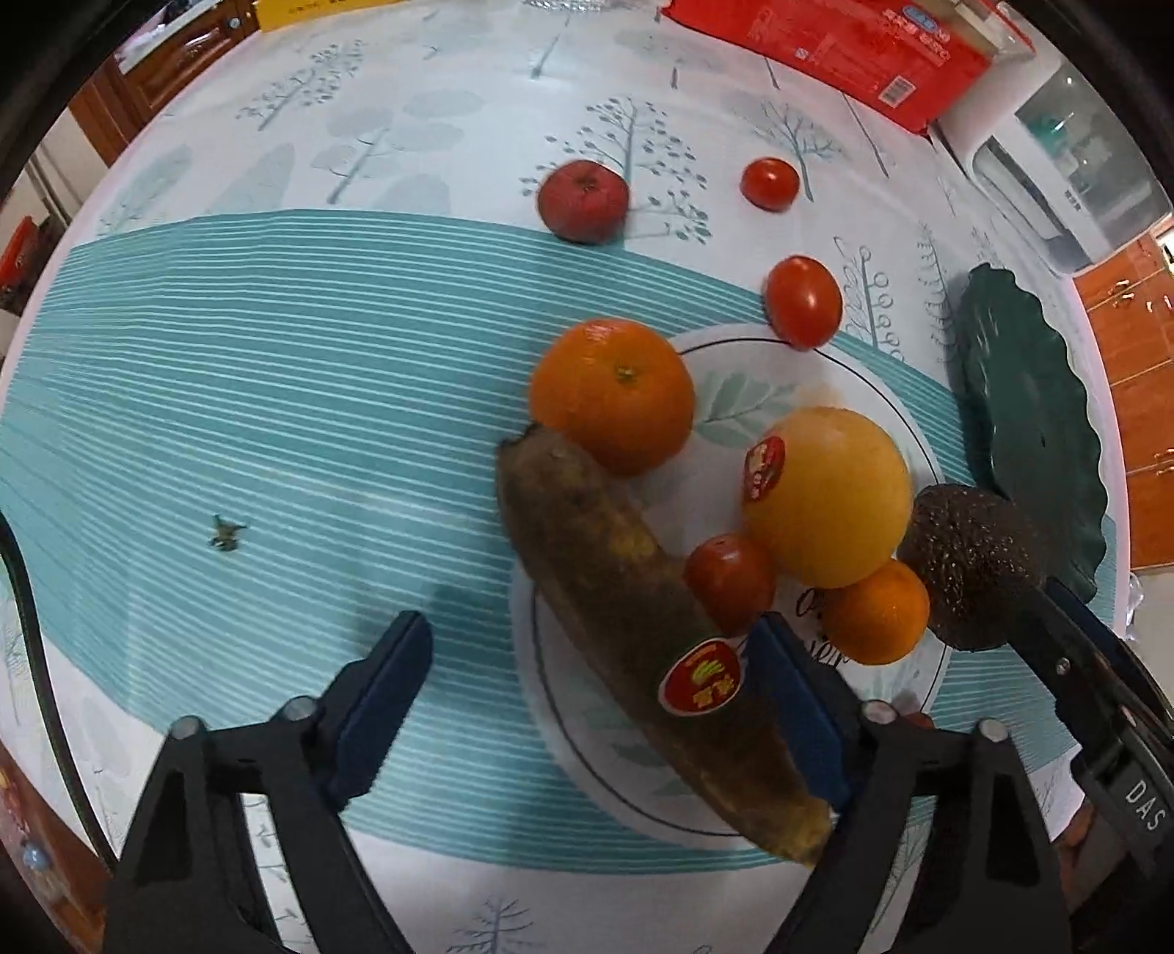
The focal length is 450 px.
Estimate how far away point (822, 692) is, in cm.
7.4
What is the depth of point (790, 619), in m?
0.142
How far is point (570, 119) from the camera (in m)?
0.168
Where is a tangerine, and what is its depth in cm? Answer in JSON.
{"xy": [609, 385], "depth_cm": 10.9}
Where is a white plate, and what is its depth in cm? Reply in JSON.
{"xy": [748, 379], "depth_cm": 15.5}
